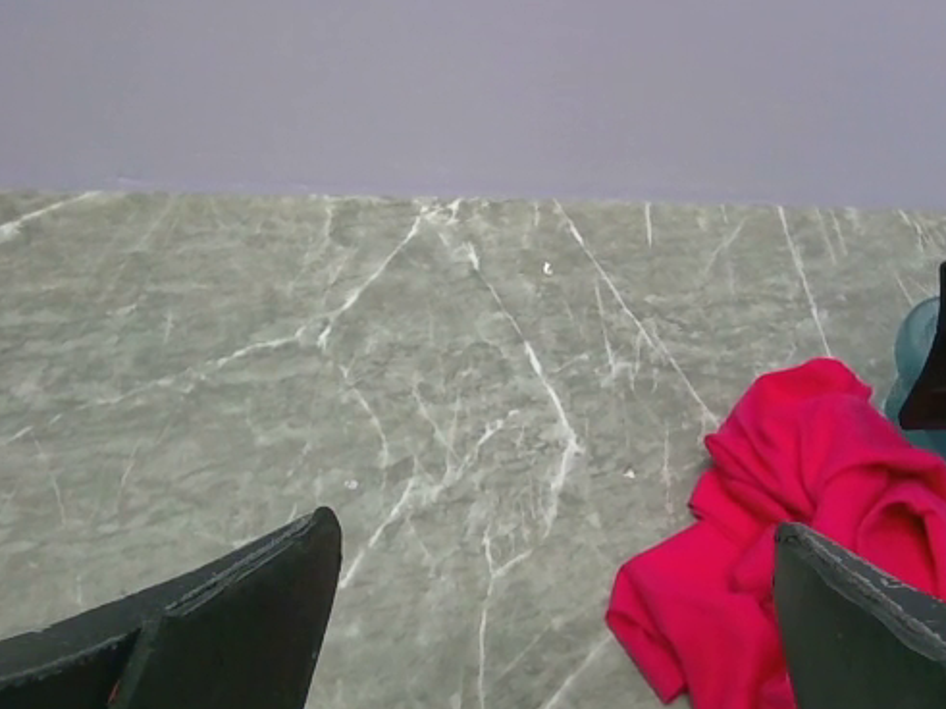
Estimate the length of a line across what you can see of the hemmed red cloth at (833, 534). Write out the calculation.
Actual size ≈ 22.0 cm
Endpoints: (639, 667), (943, 460)
Size in pixels = √((943 − 639)² + (667 − 460)²) = 368 px
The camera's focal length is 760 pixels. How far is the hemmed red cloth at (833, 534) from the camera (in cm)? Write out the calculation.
Depth = focal length × actual size / size in pixels = 760 × 22.0 / 368 = 45.4 cm
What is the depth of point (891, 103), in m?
0.697
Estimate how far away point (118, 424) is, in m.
0.429
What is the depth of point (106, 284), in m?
0.486
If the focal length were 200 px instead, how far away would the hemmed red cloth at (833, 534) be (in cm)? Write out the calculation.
Depth = focal length × actual size / size in pixels = 200 × 22.0 / 368 = 12.0 cm
